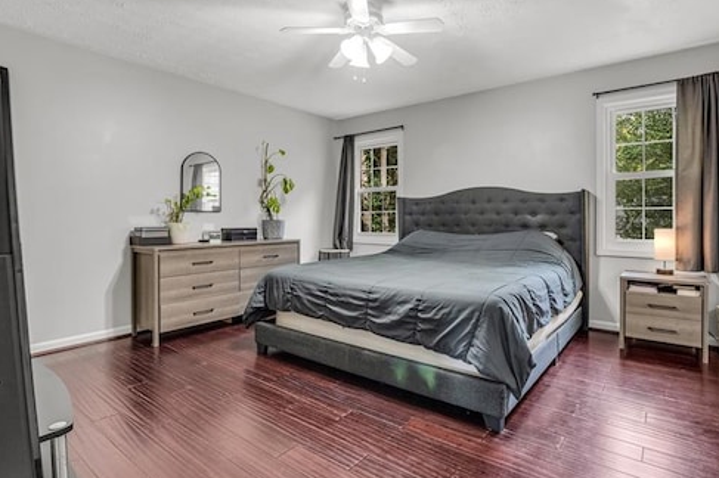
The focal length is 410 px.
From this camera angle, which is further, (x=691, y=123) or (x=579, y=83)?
(x=579, y=83)

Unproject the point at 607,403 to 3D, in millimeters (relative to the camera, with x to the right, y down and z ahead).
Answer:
(1465, 962, 2427)

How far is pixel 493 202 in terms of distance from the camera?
4.45 meters

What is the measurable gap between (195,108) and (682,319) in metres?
4.83

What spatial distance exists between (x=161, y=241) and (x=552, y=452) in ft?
11.7

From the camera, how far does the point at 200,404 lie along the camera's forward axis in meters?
2.57

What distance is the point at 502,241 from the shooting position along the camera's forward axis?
3.91 m

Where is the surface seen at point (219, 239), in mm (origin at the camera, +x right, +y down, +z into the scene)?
(-1493, -8, 4583)

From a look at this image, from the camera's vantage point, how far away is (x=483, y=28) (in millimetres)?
3017

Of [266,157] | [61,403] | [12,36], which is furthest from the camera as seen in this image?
[266,157]

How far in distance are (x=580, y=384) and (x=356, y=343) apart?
1.50m

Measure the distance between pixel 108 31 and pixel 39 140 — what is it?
104cm

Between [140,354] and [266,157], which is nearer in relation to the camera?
[140,354]

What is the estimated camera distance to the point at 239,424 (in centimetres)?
233

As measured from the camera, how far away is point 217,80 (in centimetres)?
440

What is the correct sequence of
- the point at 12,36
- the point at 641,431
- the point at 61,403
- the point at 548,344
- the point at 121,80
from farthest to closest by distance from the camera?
the point at 121,80
the point at 12,36
the point at 548,344
the point at 641,431
the point at 61,403

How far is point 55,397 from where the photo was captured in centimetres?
132

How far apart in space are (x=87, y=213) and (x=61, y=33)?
1.47 m

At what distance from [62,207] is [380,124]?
11.9ft

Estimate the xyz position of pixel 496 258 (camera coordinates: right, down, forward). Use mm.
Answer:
(1222, 169, 3617)

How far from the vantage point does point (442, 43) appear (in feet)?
10.8

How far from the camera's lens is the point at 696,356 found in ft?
10.3

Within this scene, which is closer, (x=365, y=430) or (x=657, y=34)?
(x=365, y=430)
